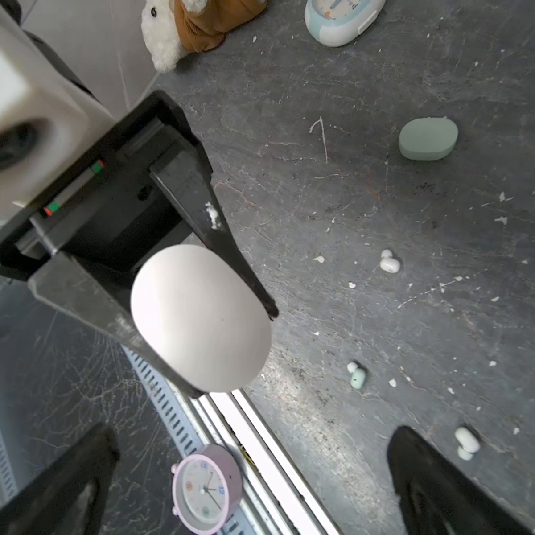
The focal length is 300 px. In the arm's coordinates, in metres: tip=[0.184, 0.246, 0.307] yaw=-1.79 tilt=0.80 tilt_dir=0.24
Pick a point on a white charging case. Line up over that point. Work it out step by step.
White charging case: at (200, 319)
Going straight down, the gripper lands at: (351, 369)
Error right in the image ≈ -0.021 m
Error up in the image ≈ 0.035 m
Image right, in the arm's axes = (cos(yaw), sin(yaw)) = (cos(-1.79), sin(-1.79)) = (-0.217, -0.976)
Image up, in the arm's axes = (-sin(yaw), cos(yaw)) = (0.976, -0.217)
Move = error right × image right + error up × image up = -0.021 × (-0.217, -0.976) + 0.035 × (0.976, -0.217) = (0.039, 0.013) m
New position = tip + move = (0.184, 0.246) + (0.039, 0.013) = (0.223, 0.259) m
Length of the move = √(0.039² + 0.013²) = 0.041 m
Lined up to begin with (within 0.02 m)? 0.041 ≥ 0.02, so no
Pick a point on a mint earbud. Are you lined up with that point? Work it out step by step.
Mint earbud: at (355, 376)
Going straight down, the gripper lands at: (351, 369)
Error right in the image ≈ 0.004 m
Error up in the image ≈ -0.006 m
Image right, in the arm's axes = (cos(yaw), sin(yaw)) = (cos(-1.79), sin(-1.79)) = (-0.217, -0.976)
Image up, in the arm's axes = (-sin(yaw), cos(yaw)) = (0.976, -0.217)
Move = error right × image right + error up × image up = 0.004 × (-0.217, -0.976) + (-0.006) × (0.976, -0.217) = (-0.007, -0.003) m
New position = tip + move = (0.184, 0.246) + (-0.007, -0.003) = (0.177, 0.243) m
Length of the move = √((-0.007)² + (-0.003)²) = 0.008 m
Lined up (within 0.02 m)? 0.008 < 0.02, so yes
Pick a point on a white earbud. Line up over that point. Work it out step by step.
White earbud: at (390, 263)
Going straight down, the gripper lands at: (351, 369)
Error right in the image ≈ 0.052 m
Error up in the image ≈ 0.112 m
Image right, in the arm's axes = (cos(yaw), sin(yaw)) = (cos(-1.79), sin(-1.79)) = (-0.217, -0.976)
Image up, in the arm's axes = (-sin(yaw), cos(yaw)) = (0.976, -0.217)
Move = error right × image right + error up × image up = 0.052 × (-0.217, -0.976) + 0.112 × (0.976, -0.217) = (0.098, -0.075) m
New position = tip + move = (0.184, 0.246) + (0.098, -0.075) = (0.282, 0.171) m
Length of the move = √(0.098² + (-0.075)²) = 0.123 m
Lined up to begin with (within 0.02 m)? 0.123 ≥ 0.02, so no
